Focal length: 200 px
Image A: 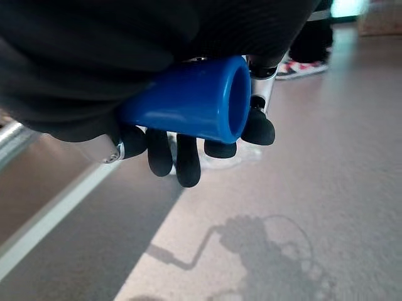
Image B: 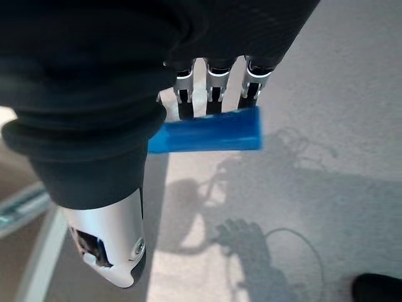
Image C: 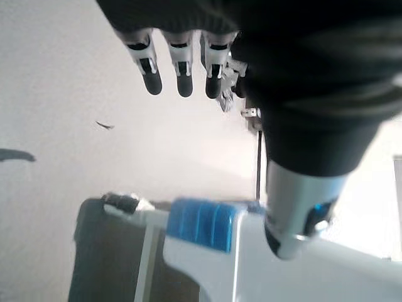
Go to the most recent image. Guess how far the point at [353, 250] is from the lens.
That's 24.2cm.
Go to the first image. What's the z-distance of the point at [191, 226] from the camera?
I'd say 49.0cm.
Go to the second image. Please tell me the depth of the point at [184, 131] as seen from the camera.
The depth is 17.5cm.
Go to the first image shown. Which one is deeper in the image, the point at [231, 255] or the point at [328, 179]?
The point at [328, 179] is more distant.
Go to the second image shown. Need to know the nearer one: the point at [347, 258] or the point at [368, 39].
The point at [347, 258].
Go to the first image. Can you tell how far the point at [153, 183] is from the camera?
Its depth is about 60.3cm.
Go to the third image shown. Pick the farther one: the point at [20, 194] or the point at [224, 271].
The point at [20, 194].
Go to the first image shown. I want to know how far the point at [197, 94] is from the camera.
That's 7.8cm.
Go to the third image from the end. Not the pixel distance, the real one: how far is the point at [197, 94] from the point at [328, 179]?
Estimated: 59.3cm.
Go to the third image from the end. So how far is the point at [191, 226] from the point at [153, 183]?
They're about 18.8cm apart.
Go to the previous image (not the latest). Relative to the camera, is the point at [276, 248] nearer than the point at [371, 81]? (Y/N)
Y
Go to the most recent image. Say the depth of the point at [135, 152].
Roughly 69.4cm.
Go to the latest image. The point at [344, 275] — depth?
It's roughly 23.0cm from the lens.
